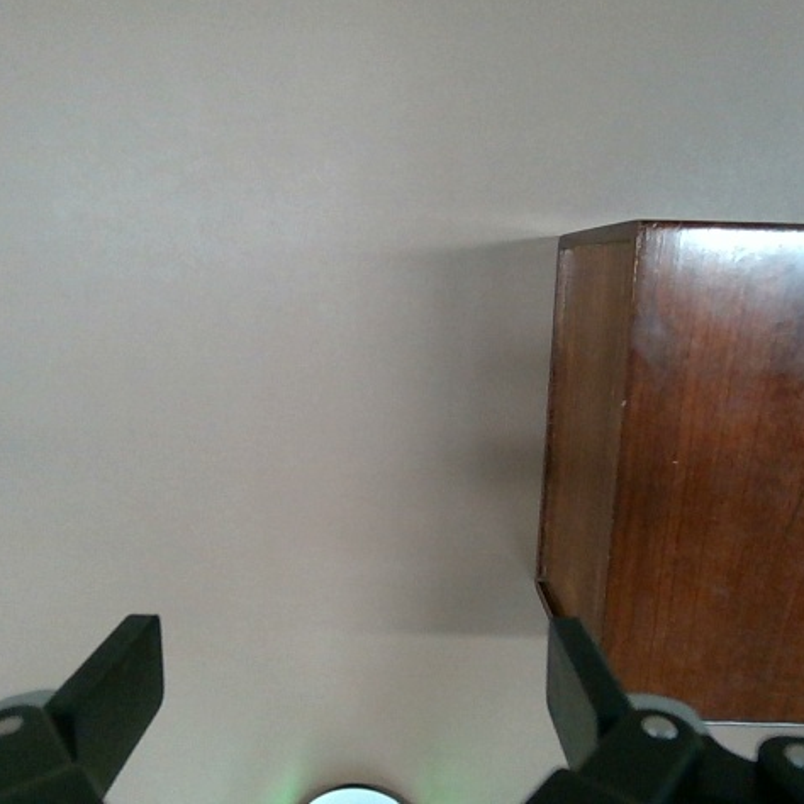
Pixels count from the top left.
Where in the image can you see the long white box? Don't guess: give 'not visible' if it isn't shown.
not visible
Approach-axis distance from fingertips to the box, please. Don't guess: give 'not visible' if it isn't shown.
26.3 centimetres in the pointing direction.
